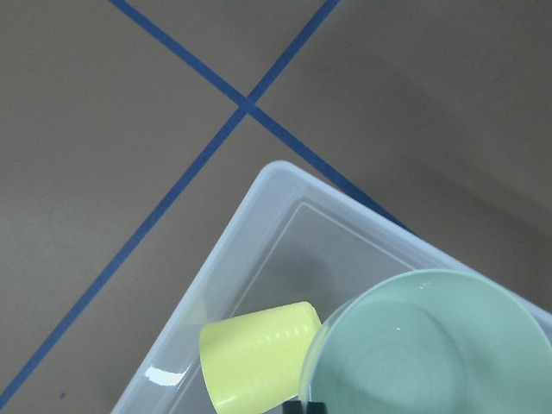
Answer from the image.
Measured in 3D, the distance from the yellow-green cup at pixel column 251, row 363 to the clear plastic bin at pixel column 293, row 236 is 111 millimetres.
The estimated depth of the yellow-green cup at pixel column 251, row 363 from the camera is 270 millimetres.
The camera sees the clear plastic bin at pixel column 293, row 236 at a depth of 339 millimetres.
